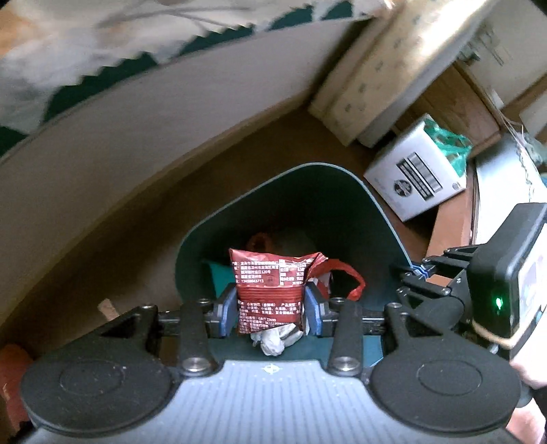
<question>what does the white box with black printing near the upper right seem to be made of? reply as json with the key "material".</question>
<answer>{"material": "cardboard"}</answer>
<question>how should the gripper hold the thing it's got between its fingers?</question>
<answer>keep a light but steady grip so the thin packaging doesn't get crushed or slip out.</answer>
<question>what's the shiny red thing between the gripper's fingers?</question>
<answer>it looks like a crinkly red wrapper or packet with some print on it.</answer>
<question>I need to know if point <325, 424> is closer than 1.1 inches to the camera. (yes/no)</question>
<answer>No.</answer>
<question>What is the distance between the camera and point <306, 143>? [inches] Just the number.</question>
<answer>27.0</answer>
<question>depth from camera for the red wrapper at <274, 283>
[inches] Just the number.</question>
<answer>5.4</answer>
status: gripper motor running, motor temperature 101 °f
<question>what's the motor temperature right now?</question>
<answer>the motor temperature is 101 °f.</answer>
